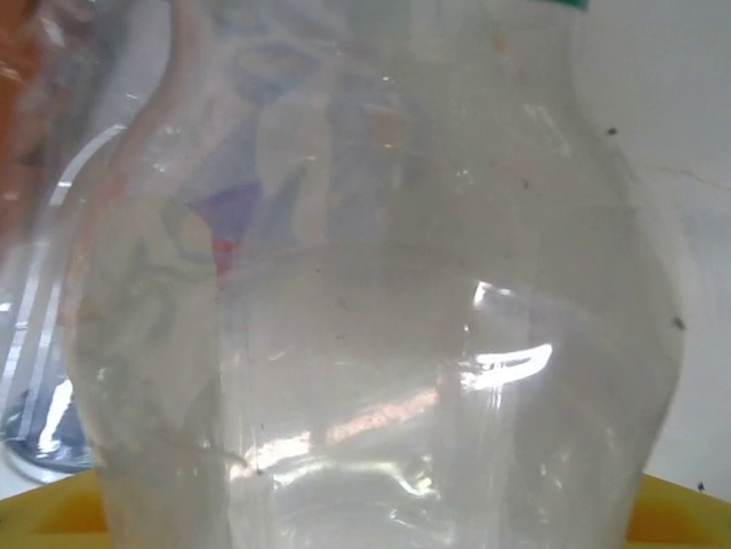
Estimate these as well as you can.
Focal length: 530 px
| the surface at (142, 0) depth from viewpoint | 13.2 centimeters. |
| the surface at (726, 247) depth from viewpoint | 13.6 centimeters. |
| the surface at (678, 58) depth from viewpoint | 12.9 centimeters. |
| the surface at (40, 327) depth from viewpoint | 15.6 centimeters. |
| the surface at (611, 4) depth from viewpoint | 12.8 centimeters. |
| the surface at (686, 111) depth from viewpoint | 13.1 centimeters. |
